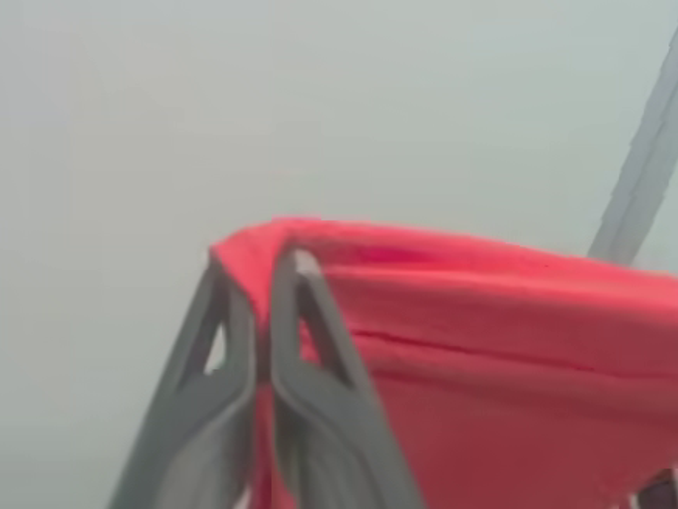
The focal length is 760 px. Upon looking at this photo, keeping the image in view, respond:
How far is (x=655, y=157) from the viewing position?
655mm

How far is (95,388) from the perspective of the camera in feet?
1.862

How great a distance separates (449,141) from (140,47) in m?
0.232

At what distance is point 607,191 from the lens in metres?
0.651

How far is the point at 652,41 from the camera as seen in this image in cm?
60.7

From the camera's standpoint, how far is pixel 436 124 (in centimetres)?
55.8

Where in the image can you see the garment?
(522, 371)

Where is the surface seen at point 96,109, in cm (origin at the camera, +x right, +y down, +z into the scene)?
(-15.8, -9.5, 48.6)

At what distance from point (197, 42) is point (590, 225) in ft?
1.189

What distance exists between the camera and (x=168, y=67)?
49.2 cm

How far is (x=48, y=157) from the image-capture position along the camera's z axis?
485 mm

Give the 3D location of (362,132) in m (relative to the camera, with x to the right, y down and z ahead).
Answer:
(0.017, -0.087, 0.545)

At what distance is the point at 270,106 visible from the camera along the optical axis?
1.707ft

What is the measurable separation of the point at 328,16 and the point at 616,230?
32.3cm
